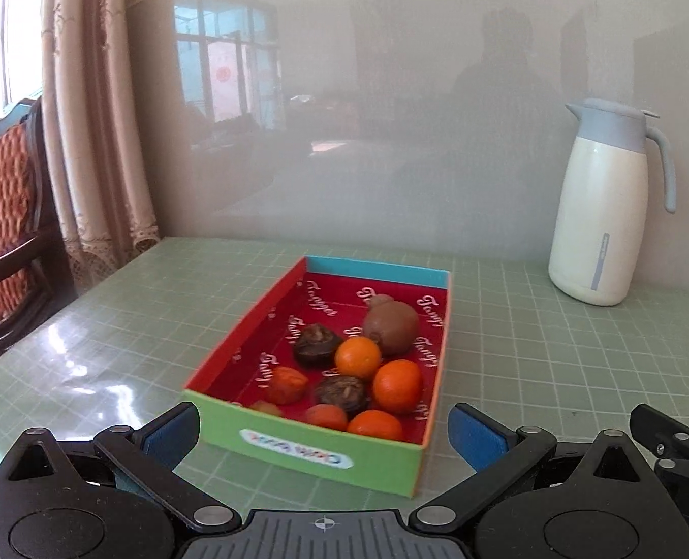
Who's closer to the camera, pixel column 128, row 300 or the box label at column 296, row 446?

the box label at column 296, row 446

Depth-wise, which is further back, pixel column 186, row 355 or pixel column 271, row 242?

pixel column 271, row 242

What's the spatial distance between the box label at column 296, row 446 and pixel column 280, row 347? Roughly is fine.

0.16 meters

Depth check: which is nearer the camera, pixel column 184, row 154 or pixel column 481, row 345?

pixel column 481, row 345

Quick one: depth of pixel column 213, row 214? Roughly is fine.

0.68 meters

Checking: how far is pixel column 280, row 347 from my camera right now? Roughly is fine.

0.36 meters

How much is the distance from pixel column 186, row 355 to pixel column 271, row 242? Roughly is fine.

0.30 meters

